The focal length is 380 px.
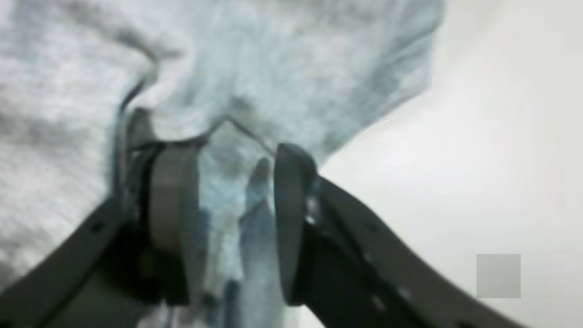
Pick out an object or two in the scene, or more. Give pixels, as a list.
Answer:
- heather-grey T-shirt [21,96]

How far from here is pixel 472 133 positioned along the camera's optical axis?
0.537ft

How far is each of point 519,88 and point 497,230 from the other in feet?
0.194

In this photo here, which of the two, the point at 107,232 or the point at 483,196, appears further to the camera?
the point at 483,196

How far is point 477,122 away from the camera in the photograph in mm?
164

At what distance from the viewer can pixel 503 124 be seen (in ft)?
0.545

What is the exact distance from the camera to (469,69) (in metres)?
0.161

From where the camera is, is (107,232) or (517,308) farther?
(517,308)

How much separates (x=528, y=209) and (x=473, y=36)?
0.077 m

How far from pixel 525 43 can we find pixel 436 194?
0.229 ft

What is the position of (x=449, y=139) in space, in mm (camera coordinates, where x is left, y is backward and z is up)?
(-64, -162, 10)

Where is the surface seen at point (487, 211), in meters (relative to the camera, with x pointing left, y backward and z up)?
(-0.083, -0.168, -0.021)

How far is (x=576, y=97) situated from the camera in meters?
0.172

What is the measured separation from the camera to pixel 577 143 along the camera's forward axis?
17.4 cm

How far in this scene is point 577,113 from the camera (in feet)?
0.566

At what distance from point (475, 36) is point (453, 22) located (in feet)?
0.035

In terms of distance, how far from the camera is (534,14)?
165 millimetres
